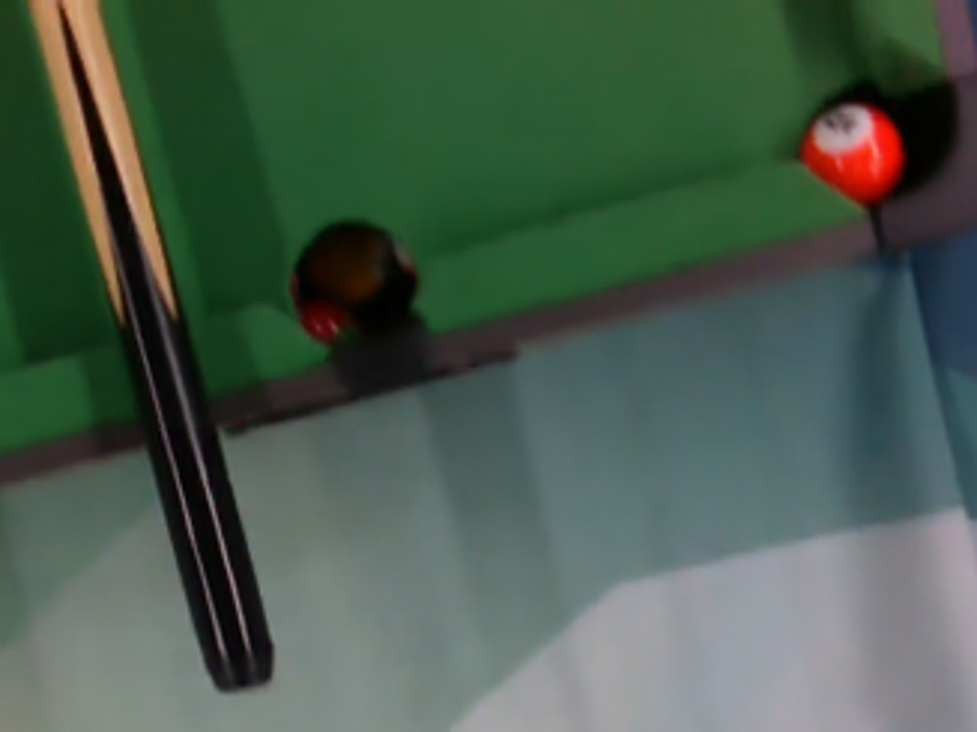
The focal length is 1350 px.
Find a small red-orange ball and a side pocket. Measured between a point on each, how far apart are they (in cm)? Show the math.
Small red-orange ball: at (853, 141), depth ≈ 36.2 cm
Side pocket: at (354, 285), depth ≈ 40.2 cm
Gap across the image ≈ 13.6 cm
Depth gap = 40.2 - 36.2 = 4.0 cm
Total distance = √(gap across the image² + depth gap²) = √(13.6² + 4.0²) = 14.2 cm
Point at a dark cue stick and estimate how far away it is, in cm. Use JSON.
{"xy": [174, 386], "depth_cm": 33.9}
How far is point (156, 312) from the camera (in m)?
0.338
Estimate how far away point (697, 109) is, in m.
0.372
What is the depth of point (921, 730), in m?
0.444
